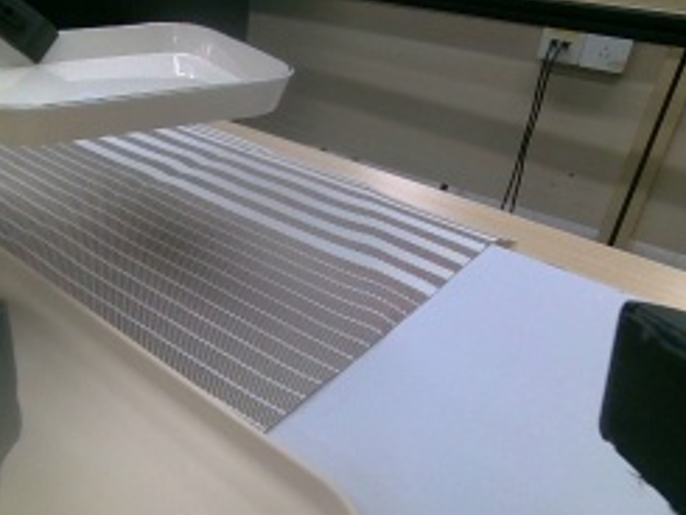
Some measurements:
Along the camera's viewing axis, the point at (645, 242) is 1481 millimeters out.
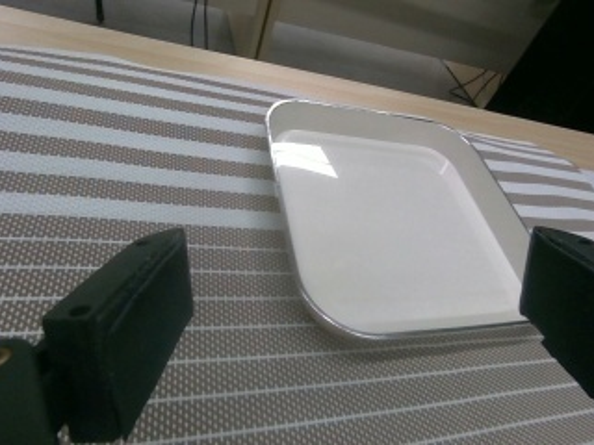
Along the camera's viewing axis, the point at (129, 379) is 68 millimeters out.
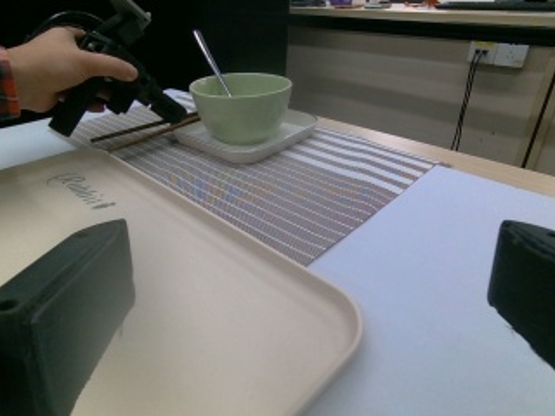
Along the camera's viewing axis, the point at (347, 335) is 208 millimeters out.
